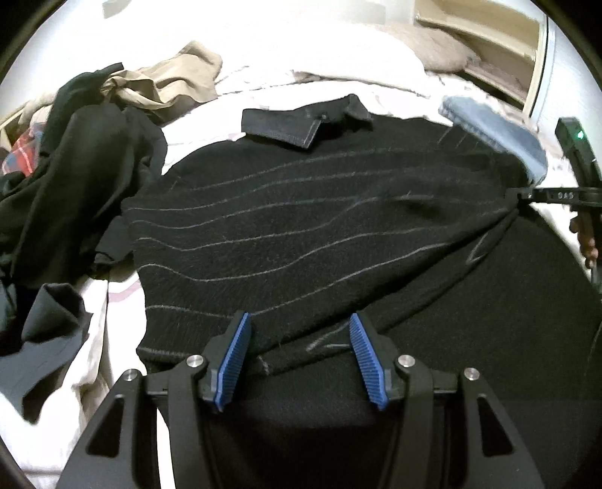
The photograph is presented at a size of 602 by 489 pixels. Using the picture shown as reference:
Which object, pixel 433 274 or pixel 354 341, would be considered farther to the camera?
pixel 433 274

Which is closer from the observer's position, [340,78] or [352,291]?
[352,291]

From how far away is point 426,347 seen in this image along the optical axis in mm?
114

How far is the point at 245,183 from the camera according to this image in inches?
7.86

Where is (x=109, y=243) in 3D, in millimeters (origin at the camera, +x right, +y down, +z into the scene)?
(-181, -12, 166)

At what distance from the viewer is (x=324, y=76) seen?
0.47 metres

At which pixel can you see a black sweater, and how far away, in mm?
(285, 233), 160 mm

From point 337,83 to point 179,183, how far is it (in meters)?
0.49

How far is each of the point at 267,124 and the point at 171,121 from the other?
30.7 centimetres

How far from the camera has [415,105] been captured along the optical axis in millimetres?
385

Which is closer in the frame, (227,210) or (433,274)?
(433,274)

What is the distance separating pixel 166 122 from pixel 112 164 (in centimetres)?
28.1

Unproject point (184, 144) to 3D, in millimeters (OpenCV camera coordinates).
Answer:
(-181, -176, 301)

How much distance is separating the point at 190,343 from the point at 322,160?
7.64 inches

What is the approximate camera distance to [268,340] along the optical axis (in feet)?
0.40

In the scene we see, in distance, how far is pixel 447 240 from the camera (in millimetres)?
144

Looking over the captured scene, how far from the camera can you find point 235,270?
146 millimetres

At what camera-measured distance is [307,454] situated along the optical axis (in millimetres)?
84
